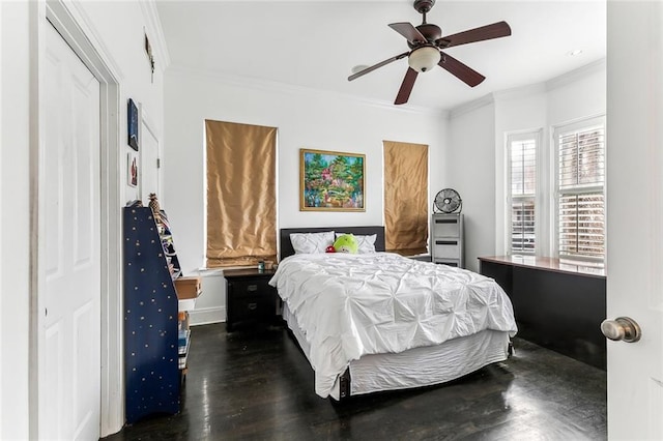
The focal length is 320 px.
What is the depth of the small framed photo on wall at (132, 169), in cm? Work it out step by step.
Endpoints: (132, 151), (133, 187)
Actual span ~ 23.3 cm
Apparent span = sqrt((133 - 132)**2 + (187 - 151)**2) = 36 px
Depth = focal length * actual span / apparent span = 320 * 23.3 / 36 = 207.1 cm
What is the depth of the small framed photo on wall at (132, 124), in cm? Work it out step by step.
Endpoints: (133, 99), (133, 149)
Actual span ~ 32.0 cm
Apparent span = 149 - 99 = 50 px
Depth = focal length * actual span / apparent span = 320 * 32.0 / 50 = 204.8 cm
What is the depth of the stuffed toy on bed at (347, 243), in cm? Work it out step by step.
Endpoints: (332, 245), (358, 245)
Actual span ~ 32.7 cm
Apparent span = 358 - 332 = 26 px
Depth = focal length * actual span / apparent span = 320 * 32.7 / 26 = 402.5 cm
